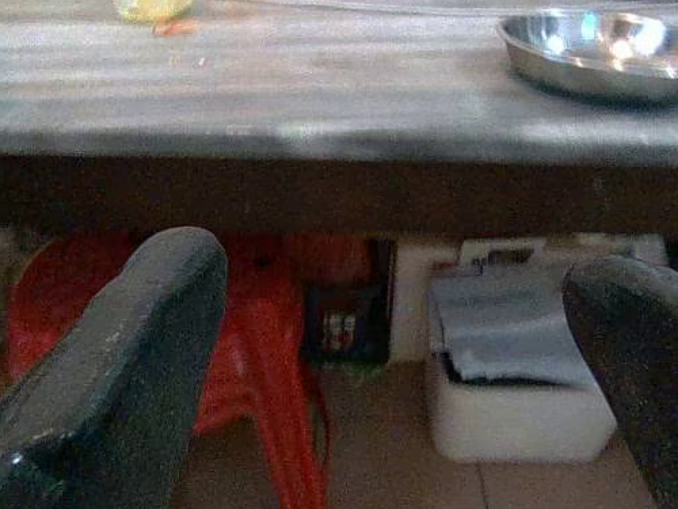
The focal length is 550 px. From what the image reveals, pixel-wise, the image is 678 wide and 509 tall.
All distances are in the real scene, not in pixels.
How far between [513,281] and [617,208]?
54.3 cm

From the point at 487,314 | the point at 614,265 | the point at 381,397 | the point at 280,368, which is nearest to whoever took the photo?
the point at 614,265

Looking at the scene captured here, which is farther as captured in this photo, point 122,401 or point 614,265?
point 614,265

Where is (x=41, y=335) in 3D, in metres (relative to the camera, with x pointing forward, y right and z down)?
(0.538, -0.281, 0.077)

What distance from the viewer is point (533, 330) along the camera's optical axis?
798 millimetres

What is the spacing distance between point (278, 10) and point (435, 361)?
1.732 ft

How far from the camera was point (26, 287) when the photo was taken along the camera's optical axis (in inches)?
23.12

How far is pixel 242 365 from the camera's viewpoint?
0.571 m

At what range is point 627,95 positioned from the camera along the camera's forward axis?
326 mm

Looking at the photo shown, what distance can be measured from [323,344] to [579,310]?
0.990 metres

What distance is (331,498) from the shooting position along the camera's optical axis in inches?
34.16

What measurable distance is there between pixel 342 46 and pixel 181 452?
0.409 m

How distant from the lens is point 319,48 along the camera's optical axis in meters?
0.440

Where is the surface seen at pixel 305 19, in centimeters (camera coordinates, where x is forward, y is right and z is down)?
(51.0, -3.1, -22.1)

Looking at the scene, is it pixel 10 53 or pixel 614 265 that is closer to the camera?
pixel 614 265

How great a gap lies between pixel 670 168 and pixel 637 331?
0.282m

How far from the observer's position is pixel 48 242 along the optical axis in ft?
2.142

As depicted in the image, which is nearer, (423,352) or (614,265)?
(614,265)

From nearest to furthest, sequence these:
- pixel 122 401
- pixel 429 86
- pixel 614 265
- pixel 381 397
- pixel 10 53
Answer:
pixel 122 401
pixel 614 265
pixel 429 86
pixel 10 53
pixel 381 397

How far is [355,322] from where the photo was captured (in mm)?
1038

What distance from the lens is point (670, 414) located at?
72mm

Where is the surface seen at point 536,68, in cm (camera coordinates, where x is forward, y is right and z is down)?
(34.2, 12.7, -12.0)

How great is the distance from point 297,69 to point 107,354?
36.2cm
